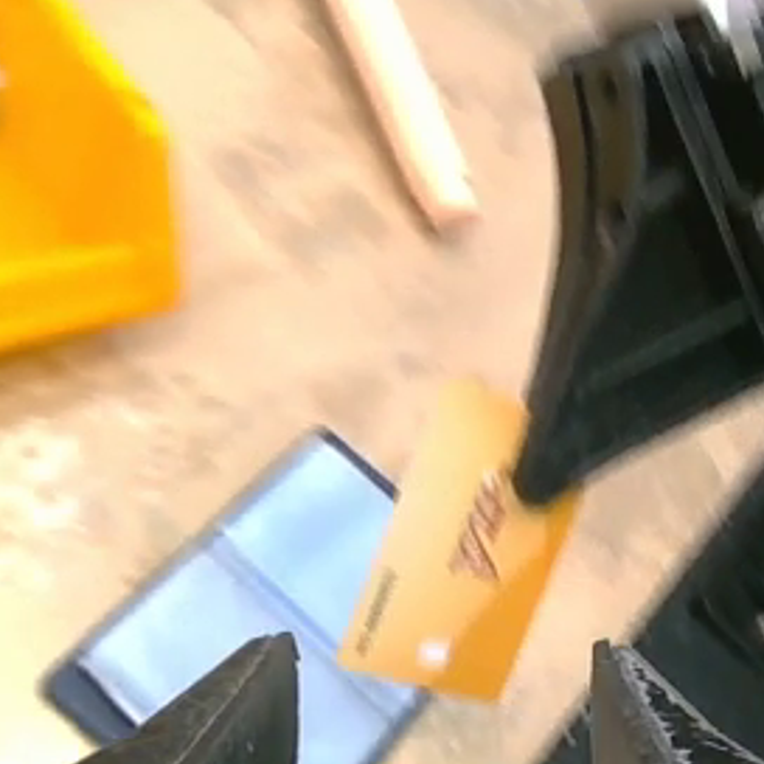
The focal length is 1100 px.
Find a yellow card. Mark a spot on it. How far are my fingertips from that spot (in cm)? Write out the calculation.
Where the fingertips would meet: at (440, 659), depth ≈ 14.8 cm
Yellow card: at (462, 574), depth ≈ 30.2 cm
Ahead = object depth - fingertip depth = 30.2 - 14.8 = 15.4 cm
Right of the fingertips ≈ -0.3 cm
Down from the fingertips ≈ 0.2 cm
Straight-line distance = sqrt(ahead^2 + right^2 + down^2) = sqrt(15.4^2 + (-0.3)^2 + 0.2^2) = 15.4 cm
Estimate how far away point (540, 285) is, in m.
0.580
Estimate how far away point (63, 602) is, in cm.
36.5
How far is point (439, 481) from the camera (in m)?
0.296
